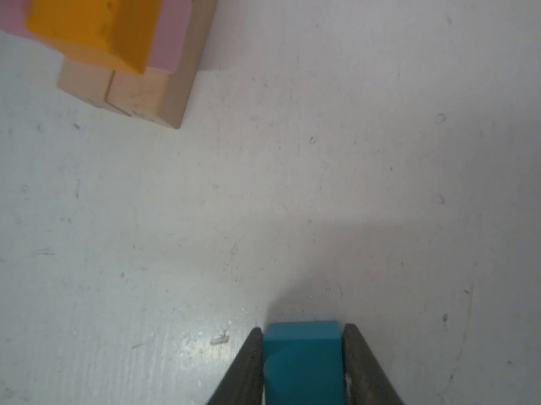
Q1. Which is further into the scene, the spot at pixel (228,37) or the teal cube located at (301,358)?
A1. The spot at pixel (228,37).

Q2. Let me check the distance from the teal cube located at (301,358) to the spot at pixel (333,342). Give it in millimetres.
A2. Around 12 millimetres.

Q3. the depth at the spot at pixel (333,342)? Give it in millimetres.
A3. Around 76 millimetres.

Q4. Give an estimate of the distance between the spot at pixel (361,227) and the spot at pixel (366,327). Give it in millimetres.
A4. Around 41 millimetres.

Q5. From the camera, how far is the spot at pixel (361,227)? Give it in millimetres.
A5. Around 98 millimetres.

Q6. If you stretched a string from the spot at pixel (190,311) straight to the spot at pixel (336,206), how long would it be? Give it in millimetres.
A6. Around 82 millimetres.

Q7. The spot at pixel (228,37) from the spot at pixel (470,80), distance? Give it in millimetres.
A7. Around 113 millimetres.

